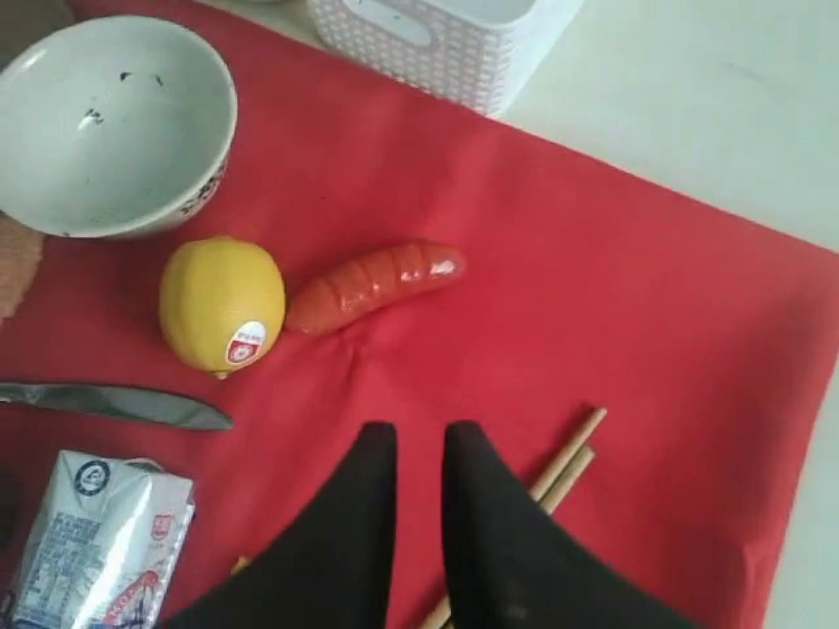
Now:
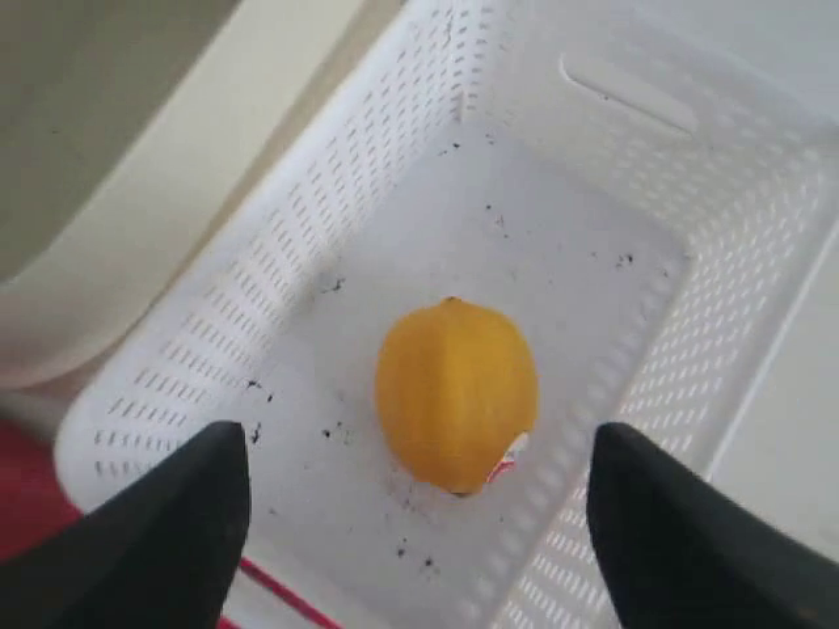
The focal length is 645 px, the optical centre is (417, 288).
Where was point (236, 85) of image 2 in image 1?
out of view
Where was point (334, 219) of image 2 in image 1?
out of view
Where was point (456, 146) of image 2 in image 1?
out of view
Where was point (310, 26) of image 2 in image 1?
out of view
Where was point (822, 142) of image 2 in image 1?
out of view
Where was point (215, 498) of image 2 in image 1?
on the gripper
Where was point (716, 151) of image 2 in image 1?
out of view
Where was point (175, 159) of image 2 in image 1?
out of view
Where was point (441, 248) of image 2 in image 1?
out of view
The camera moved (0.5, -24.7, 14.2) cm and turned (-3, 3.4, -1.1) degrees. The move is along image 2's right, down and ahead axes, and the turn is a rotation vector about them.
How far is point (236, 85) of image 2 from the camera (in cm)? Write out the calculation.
Same point in image 1: out of view, so can't triangulate
Depth by eye ~ 15.4 cm
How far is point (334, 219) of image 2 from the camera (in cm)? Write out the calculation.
Same point in image 1: out of view, so can't triangulate
Depth by eye ~ 24.0 cm
